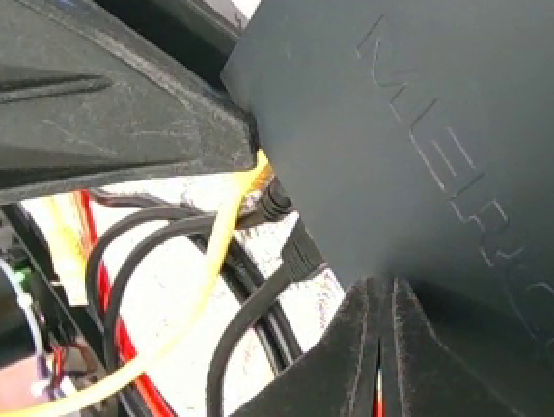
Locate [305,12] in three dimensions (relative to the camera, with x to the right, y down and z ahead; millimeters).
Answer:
(6, -37, 145)

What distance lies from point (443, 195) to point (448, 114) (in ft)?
0.050

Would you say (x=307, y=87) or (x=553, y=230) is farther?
(x=307, y=87)

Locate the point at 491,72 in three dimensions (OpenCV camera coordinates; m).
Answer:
(0.032, -0.021, 0.111)

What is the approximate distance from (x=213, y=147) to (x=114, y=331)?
233 millimetres

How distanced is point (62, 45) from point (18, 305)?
1.038 feet

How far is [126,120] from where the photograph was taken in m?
0.175

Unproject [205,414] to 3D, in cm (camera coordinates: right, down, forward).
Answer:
(-2.9, 8.7, 33.1)

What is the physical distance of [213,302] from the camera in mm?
289

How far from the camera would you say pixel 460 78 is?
4.59 inches

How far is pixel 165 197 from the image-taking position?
0.301m

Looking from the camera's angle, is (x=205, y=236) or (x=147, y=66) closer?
(x=147, y=66)

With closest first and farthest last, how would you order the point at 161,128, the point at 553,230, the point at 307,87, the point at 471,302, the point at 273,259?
the point at 553,230
the point at 471,302
the point at 307,87
the point at 161,128
the point at 273,259

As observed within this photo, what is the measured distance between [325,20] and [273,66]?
23 mm

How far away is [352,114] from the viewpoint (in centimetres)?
14.4

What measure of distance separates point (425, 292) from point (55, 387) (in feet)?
1.152

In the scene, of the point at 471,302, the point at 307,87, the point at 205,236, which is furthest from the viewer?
the point at 205,236

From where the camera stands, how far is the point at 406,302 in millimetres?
125

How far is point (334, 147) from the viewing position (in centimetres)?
15.2

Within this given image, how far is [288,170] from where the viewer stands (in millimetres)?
170

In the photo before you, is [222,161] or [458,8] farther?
[222,161]

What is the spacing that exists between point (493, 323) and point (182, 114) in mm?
82

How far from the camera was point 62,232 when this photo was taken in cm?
39.8
